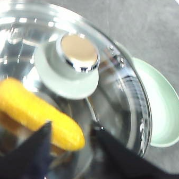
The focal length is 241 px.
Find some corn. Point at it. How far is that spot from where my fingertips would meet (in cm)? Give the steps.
Where the fingertips would meet: pixel (71, 128), depth ~ 13.3 cm
Corn: pixel (36, 113), depth ~ 29.1 cm
Ahead = object depth - fingertip depth = 29.1 - 13.3 = 15.8 cm
Right of the fingertips ~ -4.2 cm
Down from the fingertips ~ 1.4 cm
Straight-line distance = sqrt(ahead**2 + right**2 + down**2) = sqrt(15.8**2 + (-4.2)**2 + 1.4**2) = 16.4 cm
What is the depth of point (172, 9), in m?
0.83
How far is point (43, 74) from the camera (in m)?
0.23
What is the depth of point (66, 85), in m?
0.23
